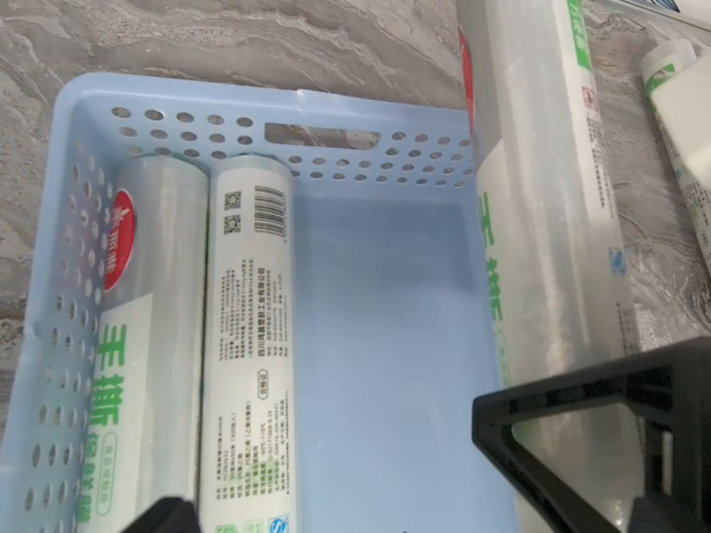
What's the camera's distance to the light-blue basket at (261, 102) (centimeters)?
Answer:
25.4 centimeters
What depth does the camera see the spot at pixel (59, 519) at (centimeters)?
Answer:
21.4 centimeters
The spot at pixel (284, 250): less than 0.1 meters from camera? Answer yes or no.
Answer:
No
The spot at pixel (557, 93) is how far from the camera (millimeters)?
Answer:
163 millimeters
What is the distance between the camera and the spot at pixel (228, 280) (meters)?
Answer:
0.257 meters
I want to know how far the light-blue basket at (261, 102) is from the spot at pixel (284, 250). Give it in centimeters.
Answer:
7.4 centimeters
